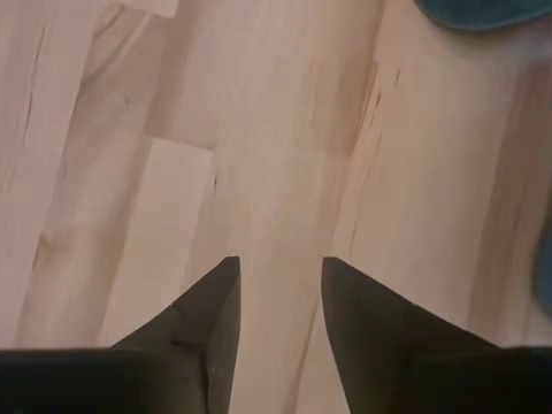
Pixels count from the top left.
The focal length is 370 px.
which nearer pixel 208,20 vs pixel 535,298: pixel 208,20
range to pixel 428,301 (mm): 272
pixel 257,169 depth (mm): 249
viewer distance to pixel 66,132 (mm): 226
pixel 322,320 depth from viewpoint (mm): 256
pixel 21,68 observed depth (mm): 221
